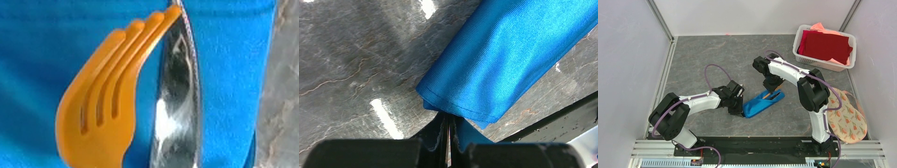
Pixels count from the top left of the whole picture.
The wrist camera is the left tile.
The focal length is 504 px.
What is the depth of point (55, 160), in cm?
16.8
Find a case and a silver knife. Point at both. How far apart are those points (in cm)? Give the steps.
Case: at (18, 109), depth ≈ 15.8 cm
Silver knife: at (175, 128), depth ≈ 16.2 cm
Difference in the image plane ≈ 5.0 cm
Depth difference = 16.2 - 15.8 = 0.4 cm
Straight-line distance = sqrt(difference in the image plane^2 + depth difference^2) = sqrt(5.0^2 + 0.4^2) = 5.0 cm
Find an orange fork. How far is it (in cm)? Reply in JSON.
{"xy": [103, 104], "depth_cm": 12.6}
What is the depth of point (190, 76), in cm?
15.5
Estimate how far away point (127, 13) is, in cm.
14.7
